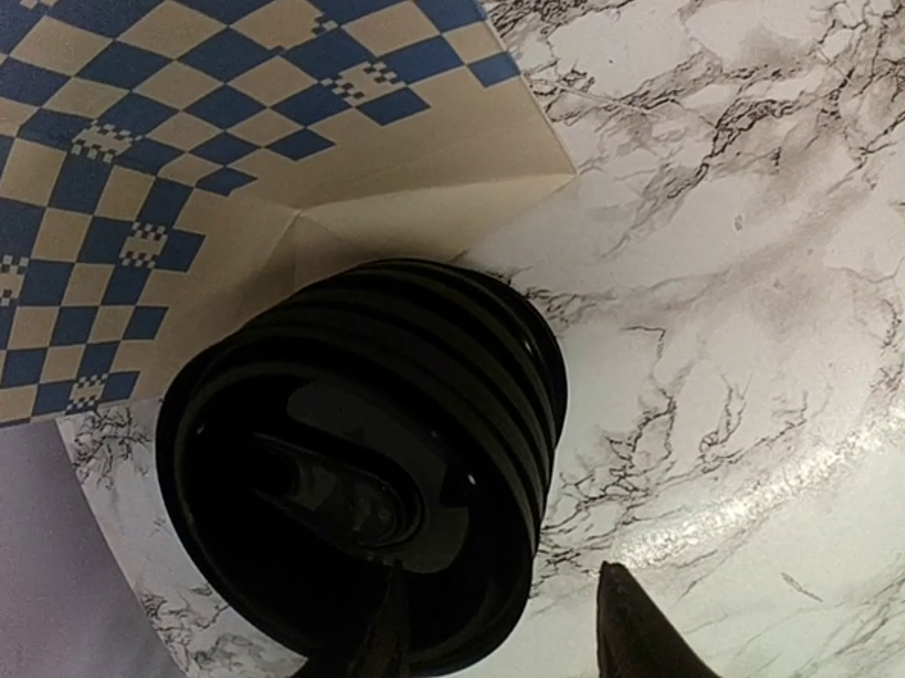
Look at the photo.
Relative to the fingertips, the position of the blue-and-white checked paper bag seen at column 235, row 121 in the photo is higher.
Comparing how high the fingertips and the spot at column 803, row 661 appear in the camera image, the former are higher.
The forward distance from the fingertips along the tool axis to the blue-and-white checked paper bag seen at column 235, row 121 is 3.0 cm.
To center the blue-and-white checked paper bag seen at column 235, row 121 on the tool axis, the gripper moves 5.1 cm left and 8.6 cm up.
